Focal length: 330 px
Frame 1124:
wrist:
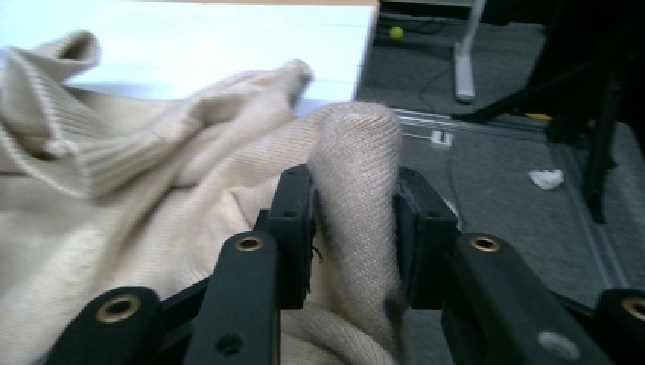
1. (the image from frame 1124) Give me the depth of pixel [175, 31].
About 34.3 centimeters.
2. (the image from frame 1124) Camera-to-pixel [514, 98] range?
About 114.2 centimeters.
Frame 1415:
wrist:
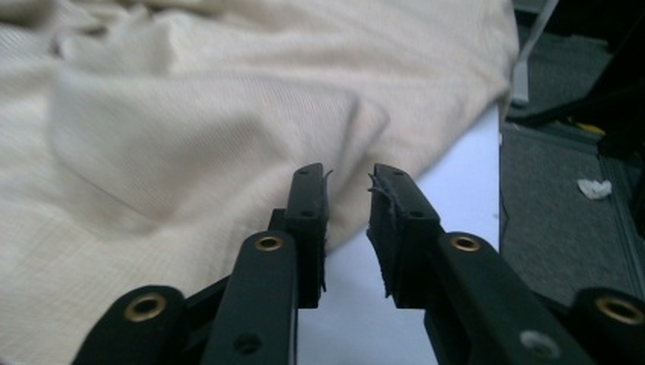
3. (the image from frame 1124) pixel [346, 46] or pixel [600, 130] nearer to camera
Pixel [346, 46].
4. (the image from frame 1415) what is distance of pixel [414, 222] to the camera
About 7.5 centimeters.
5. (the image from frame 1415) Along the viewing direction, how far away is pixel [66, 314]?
About 13.6 centimeters.
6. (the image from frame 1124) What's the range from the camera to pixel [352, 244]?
About 8.9 centimeters.
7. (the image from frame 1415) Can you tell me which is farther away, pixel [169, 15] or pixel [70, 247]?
Pixel [169, 15].
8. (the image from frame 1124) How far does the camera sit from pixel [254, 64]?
About 29.1 centimeters.
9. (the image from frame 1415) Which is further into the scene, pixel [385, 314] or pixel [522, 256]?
Pixel [522, 256].
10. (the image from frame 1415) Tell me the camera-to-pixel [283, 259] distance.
About 6.7 centimeters.
